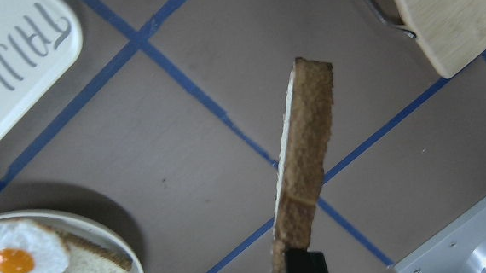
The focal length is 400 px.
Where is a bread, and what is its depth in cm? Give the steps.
Position in the image: (309, 95)
Edge pixels: (293, 248), (314, 61)
Size in pixels = sqrt((314 - 293)^2 + (248 - 61)^2) = 188 px
Physical size ≈ 7.5 cm
Depth = focal length * physical size / size in pixels = 400 * 7.5 / 188 = 16.0 cm
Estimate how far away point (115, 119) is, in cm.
36.0
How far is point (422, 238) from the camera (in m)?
0.520
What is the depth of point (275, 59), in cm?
36.4
